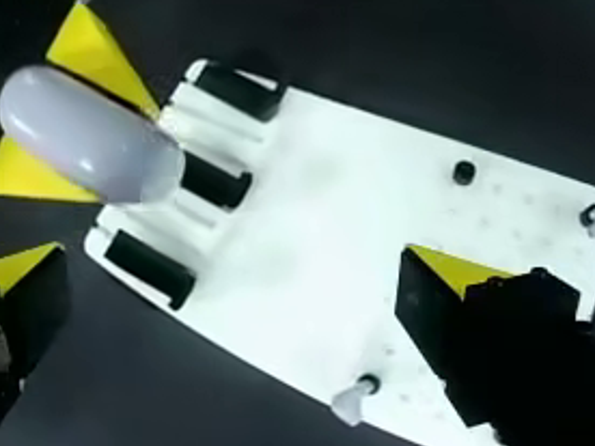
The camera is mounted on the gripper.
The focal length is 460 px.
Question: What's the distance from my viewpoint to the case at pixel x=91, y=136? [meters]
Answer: From where the picture was taken, the case at pixel x=91, y=136 is about 0.105 meters away.

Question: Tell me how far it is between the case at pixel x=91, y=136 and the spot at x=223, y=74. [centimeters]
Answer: In the real scene, the case at pixel x=91, y=136 and the spot at x=223, y=74 are separated by 17.9 centimeters, point to point.

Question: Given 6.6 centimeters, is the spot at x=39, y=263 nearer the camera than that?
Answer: nope

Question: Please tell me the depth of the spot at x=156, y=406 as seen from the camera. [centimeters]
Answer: The depth of the spot at x=156, y=406 is 25.5 centimeters.

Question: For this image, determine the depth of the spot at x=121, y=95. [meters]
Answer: Seen from the camera, the spot at x=121, y=95 lies at a depth of 0.127 meters.

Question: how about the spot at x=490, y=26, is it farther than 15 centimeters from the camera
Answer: yep

